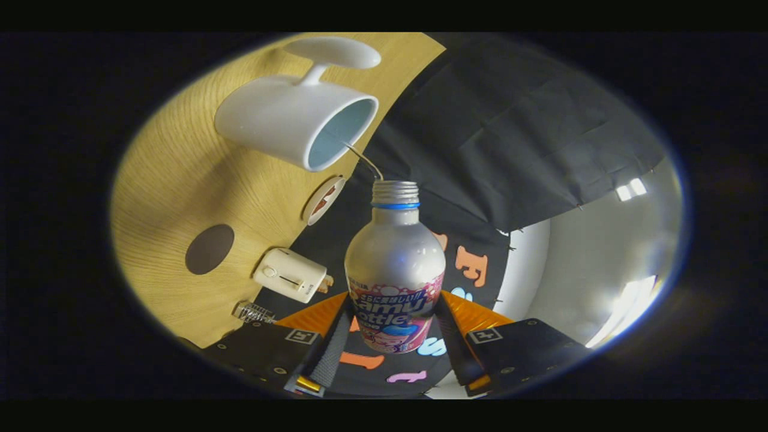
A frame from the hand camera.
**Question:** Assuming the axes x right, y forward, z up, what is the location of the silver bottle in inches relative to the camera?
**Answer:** (0.1, 3.9, -0.8)

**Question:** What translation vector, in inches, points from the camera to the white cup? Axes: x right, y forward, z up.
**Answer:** (-2.0, 3.0, 2.5)

